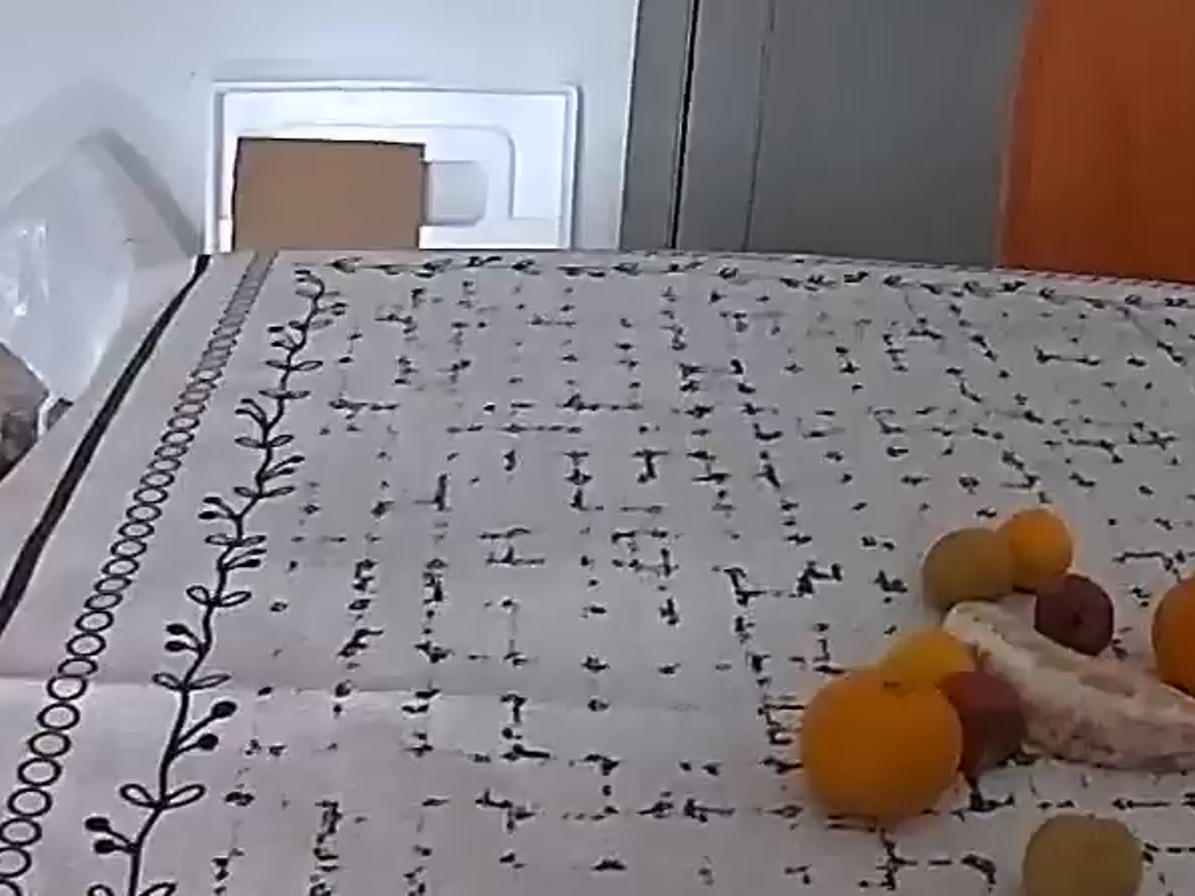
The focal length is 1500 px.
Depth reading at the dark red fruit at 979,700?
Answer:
0.378 m, roughly.
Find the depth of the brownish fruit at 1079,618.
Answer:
Roughly 0.426 m from the viewpoint.
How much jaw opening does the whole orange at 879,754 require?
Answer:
Best guess: 0.039 m.
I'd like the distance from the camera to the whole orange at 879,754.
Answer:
I'd say 0.350 m.
